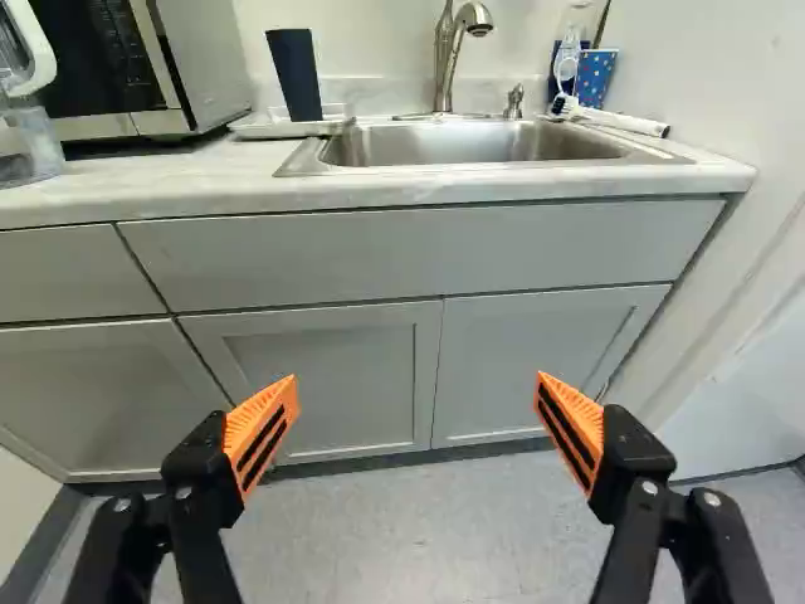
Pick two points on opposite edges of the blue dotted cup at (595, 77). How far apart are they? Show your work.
True size: about 8.6 cm
Edges: (577, 74), (611, 80)
Size in pixels = sqrt((611 - 577)^2 + (80 - 74)^2) = 35 px
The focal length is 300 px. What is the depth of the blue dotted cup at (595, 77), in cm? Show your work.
Distance = focal length * true size / size in pixels = 300 * 8.6 / 35 = 73.7 cm
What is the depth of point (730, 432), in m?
0.705
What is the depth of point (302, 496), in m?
0.833
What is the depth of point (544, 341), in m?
0.667
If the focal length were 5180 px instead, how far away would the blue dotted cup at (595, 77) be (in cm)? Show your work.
Distance = focal length * true size / size in pixels = 5180 * 8.6 / 35 = 1272.8 cm
